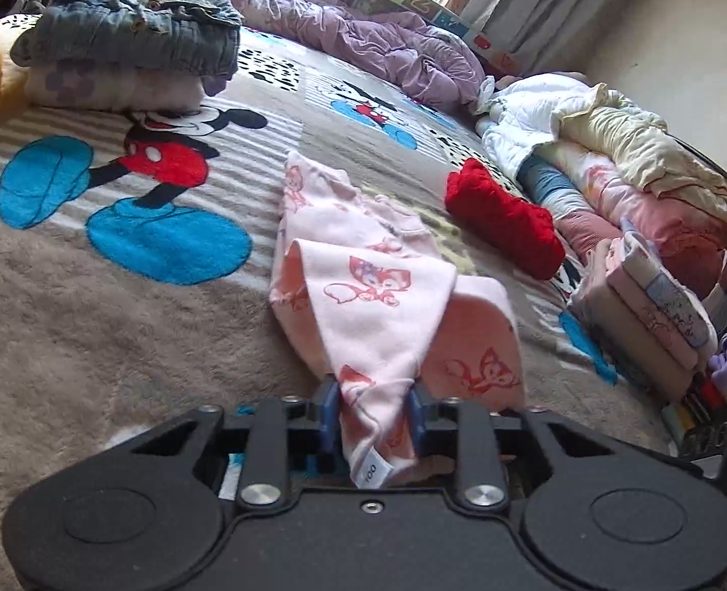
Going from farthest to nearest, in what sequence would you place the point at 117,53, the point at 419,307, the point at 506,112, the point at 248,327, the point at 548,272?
the point at 506,112, the point at 548,272, the point at 117,53, the point at 248,327, the point at 419,307

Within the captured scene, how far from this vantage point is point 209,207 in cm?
26.0

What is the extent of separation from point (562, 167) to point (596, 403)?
72.7 centimetres

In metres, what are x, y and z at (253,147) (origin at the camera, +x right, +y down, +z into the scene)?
(-0.114, -0.151, 0.357)

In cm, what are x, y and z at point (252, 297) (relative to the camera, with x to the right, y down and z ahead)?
(-6.7, 0.1, 22.2)

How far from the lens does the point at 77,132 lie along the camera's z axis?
9.43 inches

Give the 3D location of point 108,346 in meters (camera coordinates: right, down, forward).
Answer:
(-0.124, 0.024, 0.152)

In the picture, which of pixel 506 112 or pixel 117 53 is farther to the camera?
pixel 506 112

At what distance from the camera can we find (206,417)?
8.7 centimetres

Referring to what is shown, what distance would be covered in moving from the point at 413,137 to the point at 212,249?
60.2cm

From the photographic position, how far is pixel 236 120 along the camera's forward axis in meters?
0.39

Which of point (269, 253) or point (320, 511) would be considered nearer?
point (320, 511)

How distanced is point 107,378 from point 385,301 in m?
0.14

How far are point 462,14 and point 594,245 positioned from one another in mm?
1358

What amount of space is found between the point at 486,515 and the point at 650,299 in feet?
1.70

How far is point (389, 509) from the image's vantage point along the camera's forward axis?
2.25 inches

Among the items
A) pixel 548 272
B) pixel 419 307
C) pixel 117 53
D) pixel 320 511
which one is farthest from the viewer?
pixel 548 272

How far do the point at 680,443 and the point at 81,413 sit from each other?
670 millimetres

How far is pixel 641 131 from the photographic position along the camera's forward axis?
2.099 feet

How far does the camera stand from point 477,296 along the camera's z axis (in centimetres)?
19.4

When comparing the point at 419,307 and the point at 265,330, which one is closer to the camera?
the point at 419,307

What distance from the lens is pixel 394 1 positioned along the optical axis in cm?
126.2

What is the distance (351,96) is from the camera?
29.68 inches
